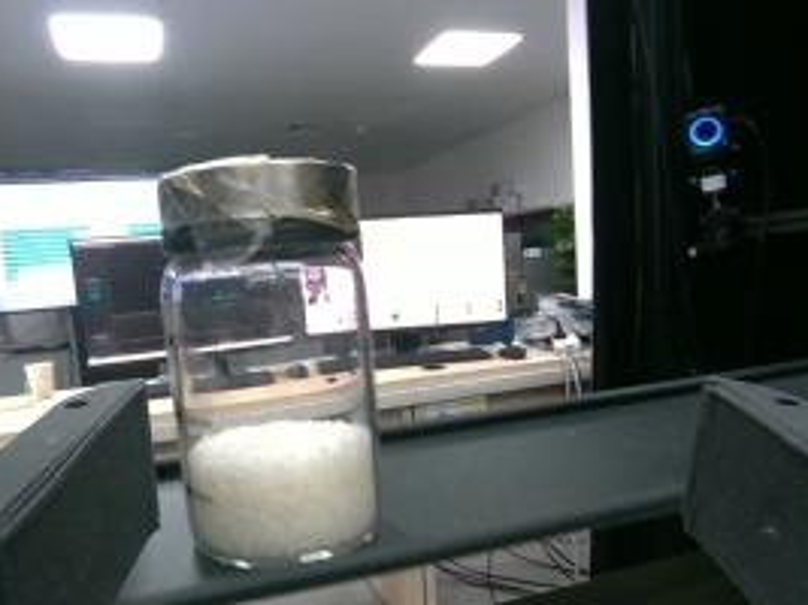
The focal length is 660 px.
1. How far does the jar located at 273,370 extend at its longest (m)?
0.099 m or so.
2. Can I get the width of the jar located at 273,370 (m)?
That'd be about 0.053 m.
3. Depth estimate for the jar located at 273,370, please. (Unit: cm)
Somewhere near 15.8 cm.
